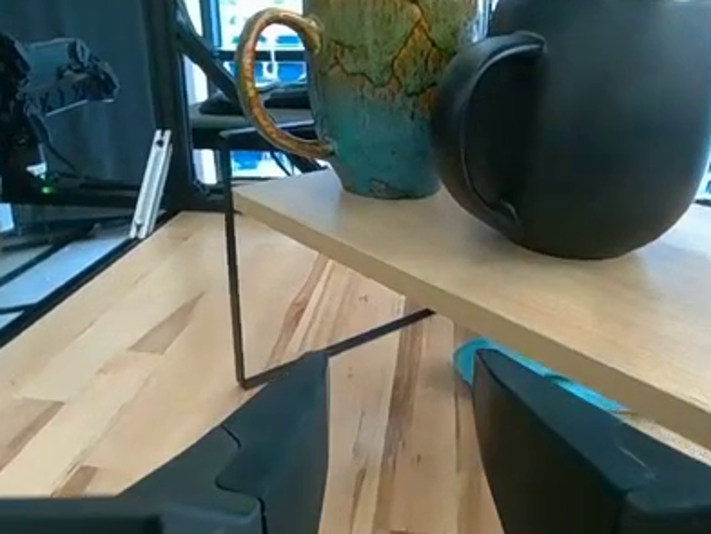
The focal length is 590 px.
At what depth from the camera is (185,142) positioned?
778 millimetres

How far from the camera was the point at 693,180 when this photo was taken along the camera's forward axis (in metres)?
0.245

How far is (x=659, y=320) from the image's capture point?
0.685 feet

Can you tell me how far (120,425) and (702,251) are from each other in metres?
0.344

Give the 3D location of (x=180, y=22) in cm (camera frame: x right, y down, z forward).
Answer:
(-21.1, -29.4, 70.9)

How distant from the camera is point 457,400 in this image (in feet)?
1.301

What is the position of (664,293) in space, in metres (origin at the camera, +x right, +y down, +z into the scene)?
(0.121, 0.010, 0.230)

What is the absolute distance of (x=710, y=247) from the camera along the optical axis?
274mm

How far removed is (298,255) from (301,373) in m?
0.537

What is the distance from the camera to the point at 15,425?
1.221ft

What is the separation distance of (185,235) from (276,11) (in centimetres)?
46.1

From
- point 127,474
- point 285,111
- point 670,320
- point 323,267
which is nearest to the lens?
point 670,320

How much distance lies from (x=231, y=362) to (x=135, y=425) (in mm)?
88

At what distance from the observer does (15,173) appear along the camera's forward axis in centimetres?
83.9

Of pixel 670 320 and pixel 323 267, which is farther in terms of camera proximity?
pixel 323 267

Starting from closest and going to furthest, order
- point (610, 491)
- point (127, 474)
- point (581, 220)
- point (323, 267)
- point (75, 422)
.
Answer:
point (610, 491) < point (581, 220) < point (127, 474) < point (75, 422) < point (323, 267)

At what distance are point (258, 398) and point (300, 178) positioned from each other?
30.6cm

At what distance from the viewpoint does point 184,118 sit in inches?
30.09

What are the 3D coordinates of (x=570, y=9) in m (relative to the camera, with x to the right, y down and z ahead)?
(0.078, -0.093, 0.213)

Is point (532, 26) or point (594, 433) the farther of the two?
point (532, 26)

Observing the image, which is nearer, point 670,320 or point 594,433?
point 594,433

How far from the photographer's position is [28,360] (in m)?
0.448

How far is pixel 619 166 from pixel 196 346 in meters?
0.342
